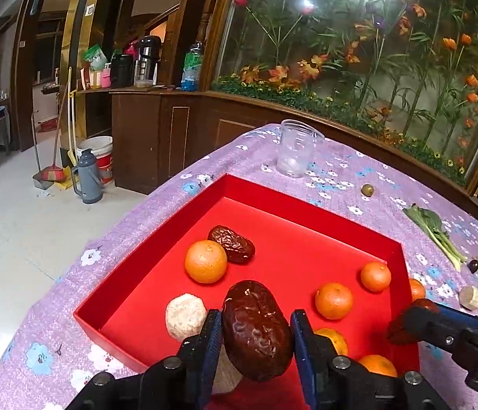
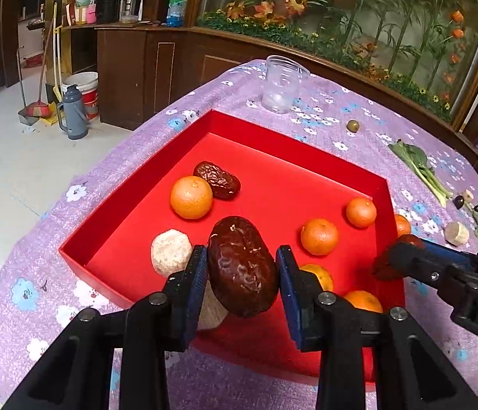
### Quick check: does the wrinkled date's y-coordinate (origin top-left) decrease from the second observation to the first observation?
No

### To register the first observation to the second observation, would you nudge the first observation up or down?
Up

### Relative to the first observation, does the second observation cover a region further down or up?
Down

